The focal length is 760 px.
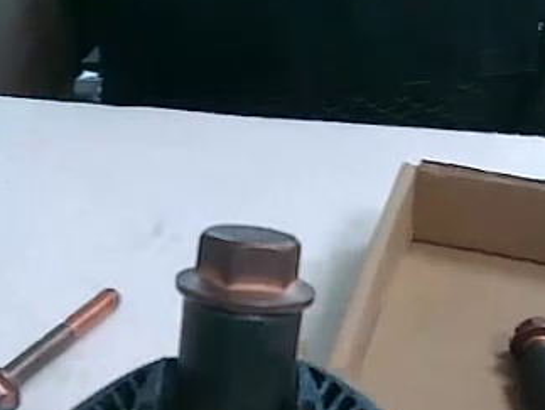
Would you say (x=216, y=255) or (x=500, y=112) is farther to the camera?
(x=500, y=112)

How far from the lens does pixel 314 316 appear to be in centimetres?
33.6

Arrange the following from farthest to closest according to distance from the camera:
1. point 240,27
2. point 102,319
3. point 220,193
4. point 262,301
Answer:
point 240,27 → point 220,193 → point 102,319 → point 262,301

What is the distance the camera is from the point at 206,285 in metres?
0.12

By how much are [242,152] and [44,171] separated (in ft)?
0.39

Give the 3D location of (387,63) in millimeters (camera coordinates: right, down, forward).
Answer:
(111, -137, 754)

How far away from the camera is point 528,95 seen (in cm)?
80.7

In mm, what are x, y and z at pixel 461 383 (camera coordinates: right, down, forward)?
(75, 71, 299)

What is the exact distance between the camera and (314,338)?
323 mm

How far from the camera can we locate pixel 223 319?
115 mm

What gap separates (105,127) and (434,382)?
29.7cm

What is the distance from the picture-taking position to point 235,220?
0.41 m

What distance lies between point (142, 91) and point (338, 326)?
19.48 inches

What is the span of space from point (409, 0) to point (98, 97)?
0.32 metres

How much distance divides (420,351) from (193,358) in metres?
0.21

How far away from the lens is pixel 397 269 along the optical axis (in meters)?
0.36

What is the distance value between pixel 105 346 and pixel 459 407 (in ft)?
0.48

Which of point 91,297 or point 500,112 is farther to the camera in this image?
point 500,112

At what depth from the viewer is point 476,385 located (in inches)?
11.73

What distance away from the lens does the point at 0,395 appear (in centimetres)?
26.6

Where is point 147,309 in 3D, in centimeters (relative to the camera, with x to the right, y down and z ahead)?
(-5.7, 4.7, 34.0)

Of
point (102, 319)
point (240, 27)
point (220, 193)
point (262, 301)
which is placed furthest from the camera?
point (240, 27)
